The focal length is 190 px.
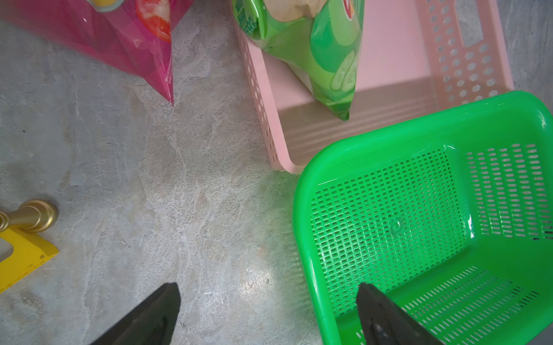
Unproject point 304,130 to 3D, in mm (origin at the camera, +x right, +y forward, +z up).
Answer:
(46, 265, 62)

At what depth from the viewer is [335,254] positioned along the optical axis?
267mm

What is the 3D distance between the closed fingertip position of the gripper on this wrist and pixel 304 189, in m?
0.084

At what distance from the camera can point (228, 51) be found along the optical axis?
0.244 metres

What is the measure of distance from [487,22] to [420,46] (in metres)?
0.081

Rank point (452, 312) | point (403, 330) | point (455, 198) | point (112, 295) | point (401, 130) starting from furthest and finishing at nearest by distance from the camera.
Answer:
point (455, 198) → point (452, 312) → point (112, 295) → point (401, 130) → point (403, 330)

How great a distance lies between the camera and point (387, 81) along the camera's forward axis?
0.991 ft

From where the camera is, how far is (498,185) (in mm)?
289

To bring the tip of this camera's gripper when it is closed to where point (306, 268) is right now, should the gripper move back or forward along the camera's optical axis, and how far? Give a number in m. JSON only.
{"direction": "forward", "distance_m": 0.065}

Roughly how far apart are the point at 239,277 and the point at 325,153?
174 millimetres

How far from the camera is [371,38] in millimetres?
297

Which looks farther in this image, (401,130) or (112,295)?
(112,295)

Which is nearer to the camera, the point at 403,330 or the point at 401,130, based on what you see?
the point at 403,330

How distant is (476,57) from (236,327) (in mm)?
463

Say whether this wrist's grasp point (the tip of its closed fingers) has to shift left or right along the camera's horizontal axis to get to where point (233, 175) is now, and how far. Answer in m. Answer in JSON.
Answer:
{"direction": "left", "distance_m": 0.046}

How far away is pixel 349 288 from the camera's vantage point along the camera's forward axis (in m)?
0.266

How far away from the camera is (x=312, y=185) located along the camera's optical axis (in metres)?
0.164

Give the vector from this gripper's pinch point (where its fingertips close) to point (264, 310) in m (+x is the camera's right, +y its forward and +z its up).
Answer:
(-0.008, 0.149, -0.106)

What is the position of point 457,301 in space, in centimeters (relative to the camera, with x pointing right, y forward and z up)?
(25.4, 26.0, -15.5)

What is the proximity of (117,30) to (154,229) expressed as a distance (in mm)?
175

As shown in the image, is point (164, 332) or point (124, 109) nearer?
point (164, 332)

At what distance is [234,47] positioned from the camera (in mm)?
246

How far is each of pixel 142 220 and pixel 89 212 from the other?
0.169 ft

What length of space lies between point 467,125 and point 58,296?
1.548 ft

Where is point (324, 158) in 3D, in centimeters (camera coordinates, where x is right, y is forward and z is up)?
(4.7, 16.8, 1.6)

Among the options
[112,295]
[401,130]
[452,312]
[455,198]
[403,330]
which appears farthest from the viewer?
[455,198]

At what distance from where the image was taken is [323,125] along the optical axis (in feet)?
0.895
